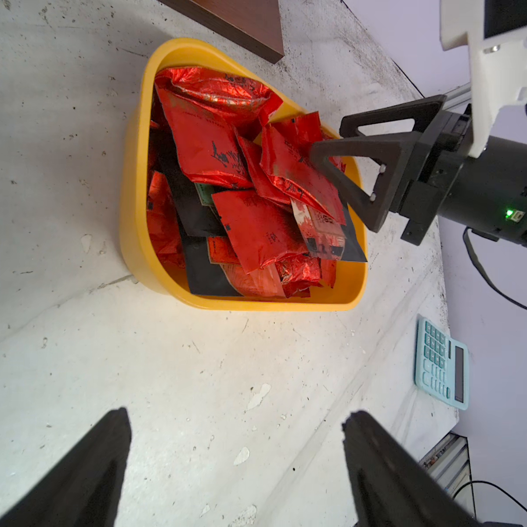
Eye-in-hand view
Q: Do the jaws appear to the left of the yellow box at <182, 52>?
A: no
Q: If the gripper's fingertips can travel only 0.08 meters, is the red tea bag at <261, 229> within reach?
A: no
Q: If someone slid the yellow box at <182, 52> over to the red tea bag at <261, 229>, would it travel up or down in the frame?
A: down
